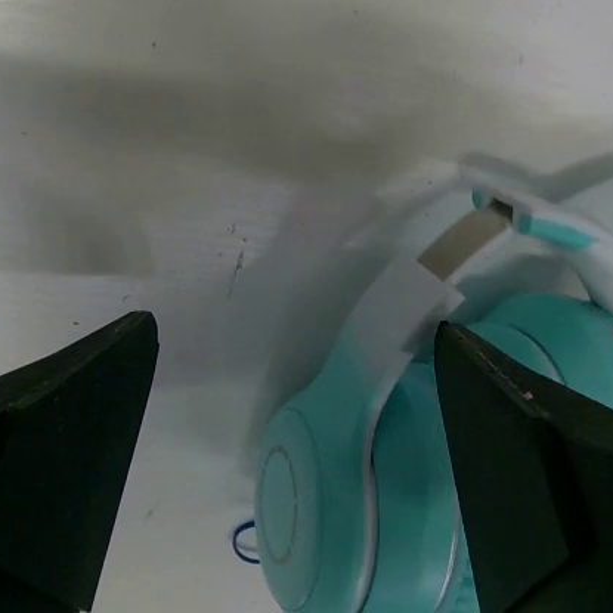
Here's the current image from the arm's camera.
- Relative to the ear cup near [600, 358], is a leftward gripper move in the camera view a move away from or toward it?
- Away from.
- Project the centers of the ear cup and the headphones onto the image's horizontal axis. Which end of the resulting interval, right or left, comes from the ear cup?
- Right.
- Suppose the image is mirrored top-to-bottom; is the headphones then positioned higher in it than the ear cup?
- Yes.
